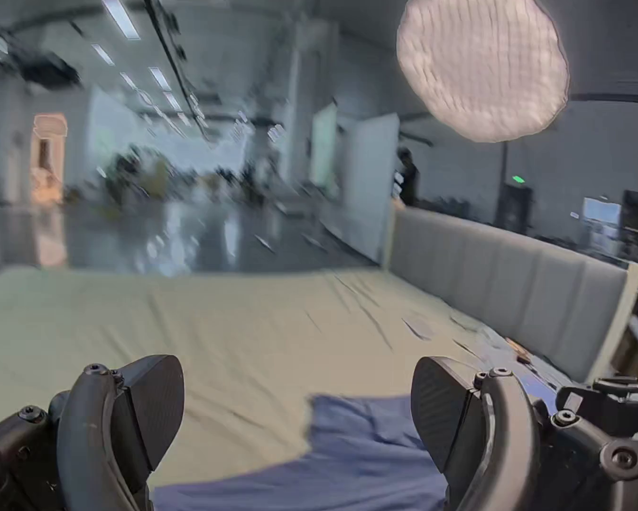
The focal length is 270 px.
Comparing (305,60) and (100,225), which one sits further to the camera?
(305,60)

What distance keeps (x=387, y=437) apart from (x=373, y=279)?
0.909m

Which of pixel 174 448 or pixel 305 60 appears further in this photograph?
pixel 305 60

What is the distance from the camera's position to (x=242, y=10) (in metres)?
4.528

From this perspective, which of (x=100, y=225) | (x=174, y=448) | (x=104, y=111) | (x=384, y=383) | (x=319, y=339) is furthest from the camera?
(x=104, y=111)

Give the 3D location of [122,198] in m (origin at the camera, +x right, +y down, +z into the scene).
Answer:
(-4.333, -1.194, 4.837)

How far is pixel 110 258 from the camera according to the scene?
2328 millimetres

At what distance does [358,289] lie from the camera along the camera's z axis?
1.176 meters

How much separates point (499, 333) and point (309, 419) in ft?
2.518

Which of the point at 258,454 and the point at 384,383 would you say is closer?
the point at 258,454

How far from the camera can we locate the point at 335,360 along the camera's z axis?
0.677 m

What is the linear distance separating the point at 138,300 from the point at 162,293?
0.105m

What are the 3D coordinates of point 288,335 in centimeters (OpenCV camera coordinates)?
(-8.5, 23.3, 75.8)

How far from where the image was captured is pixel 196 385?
19.73 inches

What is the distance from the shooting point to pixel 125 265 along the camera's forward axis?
2.252 meters

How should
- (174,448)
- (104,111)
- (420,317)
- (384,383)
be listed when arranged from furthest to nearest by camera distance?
(104,111) > (420,317) > (384,383) > (174,448)

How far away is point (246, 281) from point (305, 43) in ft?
16.125

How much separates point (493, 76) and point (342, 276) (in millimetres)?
1205

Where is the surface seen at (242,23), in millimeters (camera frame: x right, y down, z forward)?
(-1884, -5972, 5066)

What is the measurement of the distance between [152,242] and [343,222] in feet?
9.215

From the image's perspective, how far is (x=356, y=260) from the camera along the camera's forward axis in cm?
336.2

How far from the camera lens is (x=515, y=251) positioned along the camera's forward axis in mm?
784

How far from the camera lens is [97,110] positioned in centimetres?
460.0
